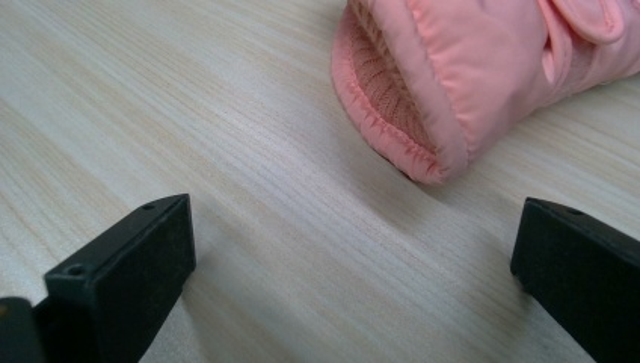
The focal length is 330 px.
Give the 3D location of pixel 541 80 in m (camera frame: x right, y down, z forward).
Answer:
(0.059, -0.027, 0.087)

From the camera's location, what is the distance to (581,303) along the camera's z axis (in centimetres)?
6.9

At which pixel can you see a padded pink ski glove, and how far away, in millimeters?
[468,68], 78 millimeters

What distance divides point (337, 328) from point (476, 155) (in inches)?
2.35

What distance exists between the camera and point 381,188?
0.355ft

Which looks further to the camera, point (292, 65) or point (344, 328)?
point (292, 65)

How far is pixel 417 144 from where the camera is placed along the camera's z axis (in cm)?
10.0

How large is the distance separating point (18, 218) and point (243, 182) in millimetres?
73

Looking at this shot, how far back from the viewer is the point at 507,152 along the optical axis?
114 mm

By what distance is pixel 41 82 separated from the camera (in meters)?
0.130

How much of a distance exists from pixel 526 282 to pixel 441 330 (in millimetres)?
25

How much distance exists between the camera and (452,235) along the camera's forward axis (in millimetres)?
101

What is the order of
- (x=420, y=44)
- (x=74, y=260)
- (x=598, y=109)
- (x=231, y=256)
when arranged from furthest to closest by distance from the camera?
(x=598, y=109) → (x=231, y=256) → (x=420, y=44) → (x=74, y=260)

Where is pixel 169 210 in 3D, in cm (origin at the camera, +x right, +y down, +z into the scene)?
(-3.1, 0.6, 6.8)

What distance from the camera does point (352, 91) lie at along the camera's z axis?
118mm

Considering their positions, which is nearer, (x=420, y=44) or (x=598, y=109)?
(x=420, y=44)

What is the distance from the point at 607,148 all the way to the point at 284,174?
0.113 m

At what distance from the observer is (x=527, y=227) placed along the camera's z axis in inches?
3.26
